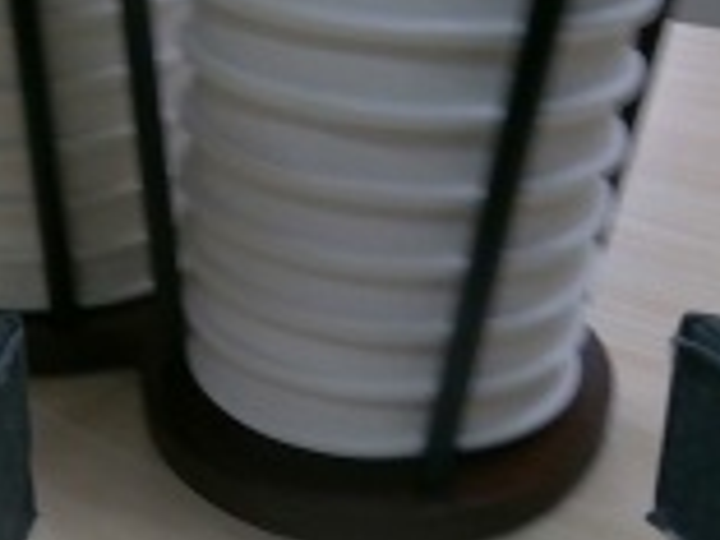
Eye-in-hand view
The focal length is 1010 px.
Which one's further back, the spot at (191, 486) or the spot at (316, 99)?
The spot at (191, 486).

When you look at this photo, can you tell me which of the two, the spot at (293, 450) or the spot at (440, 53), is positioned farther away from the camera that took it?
The spot at (293, 450).

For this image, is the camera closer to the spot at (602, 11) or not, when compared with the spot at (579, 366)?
Yes.

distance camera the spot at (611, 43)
Around 6.9 in.

